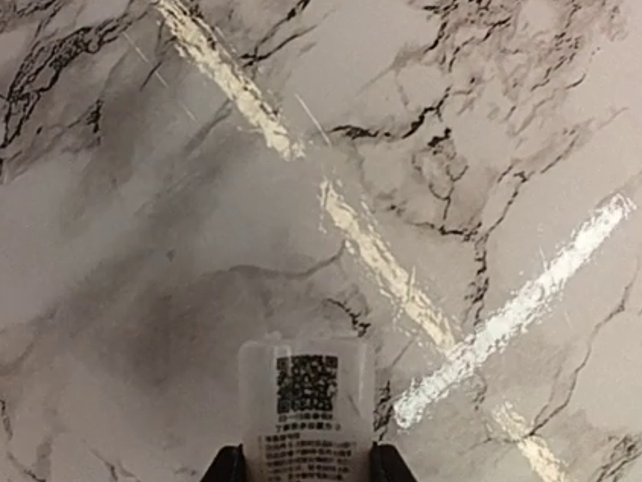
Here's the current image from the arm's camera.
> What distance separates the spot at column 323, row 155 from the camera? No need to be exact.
12 centimetres
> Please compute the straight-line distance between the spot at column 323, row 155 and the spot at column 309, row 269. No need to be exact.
3 centimetres
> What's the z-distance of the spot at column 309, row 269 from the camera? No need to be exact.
12 centimetres
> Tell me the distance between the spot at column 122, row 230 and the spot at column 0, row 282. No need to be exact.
4 centimetres
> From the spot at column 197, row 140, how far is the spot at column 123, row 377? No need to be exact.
6 centimetres
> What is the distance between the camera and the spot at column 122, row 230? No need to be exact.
12 centimetres
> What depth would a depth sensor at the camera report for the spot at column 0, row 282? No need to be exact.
12 centimetres
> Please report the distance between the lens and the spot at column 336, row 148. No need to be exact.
12 centimetres
